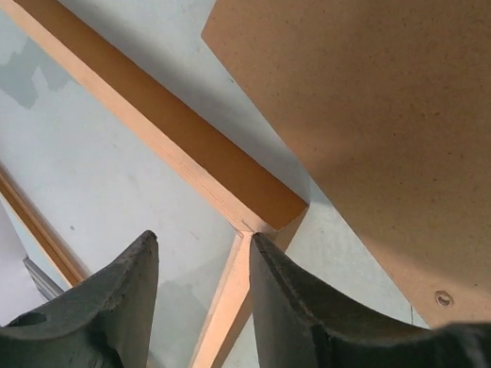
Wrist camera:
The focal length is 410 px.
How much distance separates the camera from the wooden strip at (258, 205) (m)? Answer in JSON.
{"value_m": 0.148}

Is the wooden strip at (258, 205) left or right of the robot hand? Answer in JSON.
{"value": "right"}

